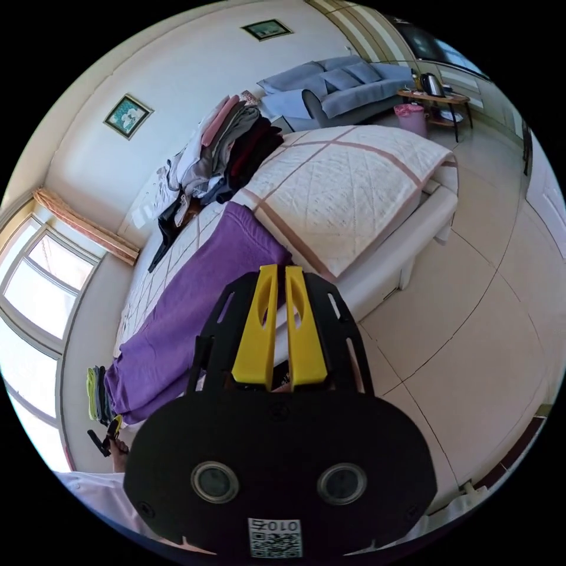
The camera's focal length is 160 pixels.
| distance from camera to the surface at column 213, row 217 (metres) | 0.384 |
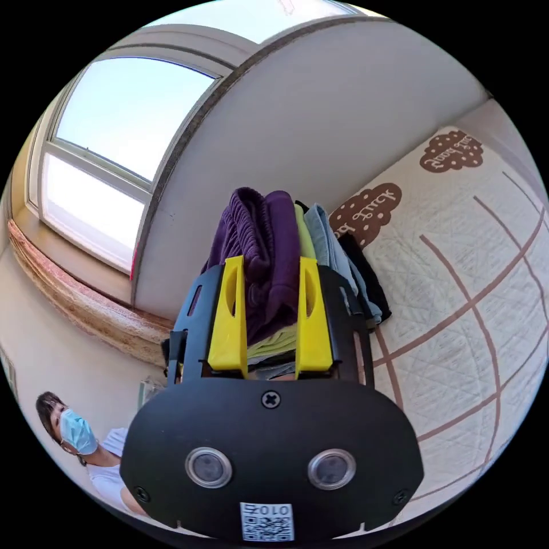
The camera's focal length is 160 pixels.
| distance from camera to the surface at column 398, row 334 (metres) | 0.222 |
